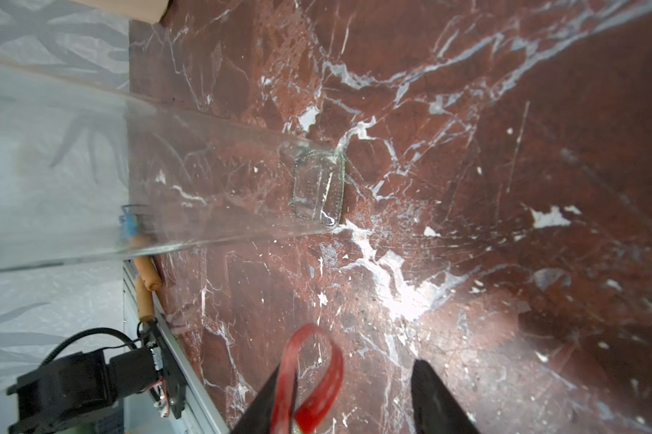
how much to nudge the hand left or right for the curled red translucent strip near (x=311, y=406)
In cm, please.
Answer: left: 1.1 centimeters
